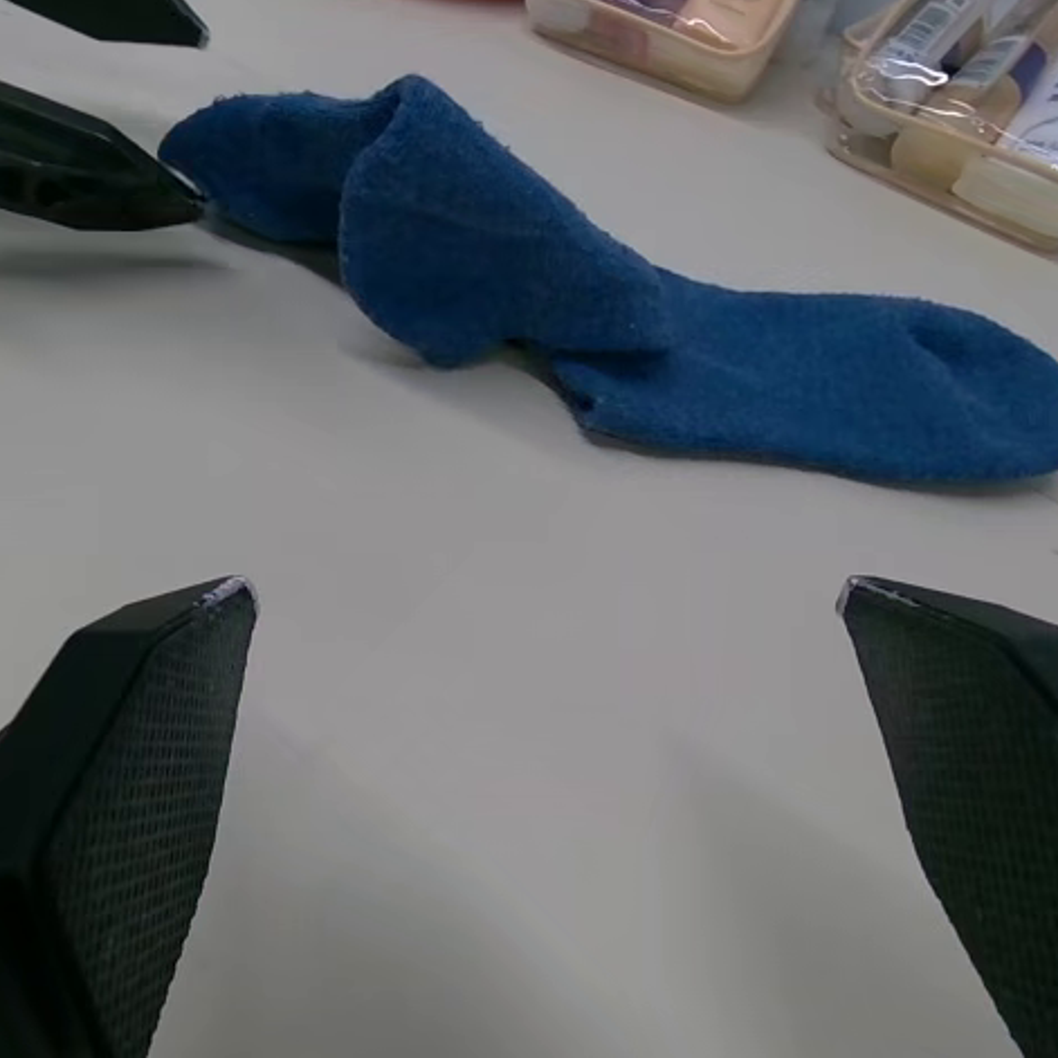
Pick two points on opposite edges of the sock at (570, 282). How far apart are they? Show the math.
Actual size ≈ 23.2 cm
Edge pixels: (188, 120), (1025, 475)
Size in the image = sqrt((1025 - 188)^2 + (475 - 120)^2) = 909 px
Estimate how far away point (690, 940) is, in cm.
12.2
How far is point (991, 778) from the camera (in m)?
0.07
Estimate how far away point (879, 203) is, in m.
0.37
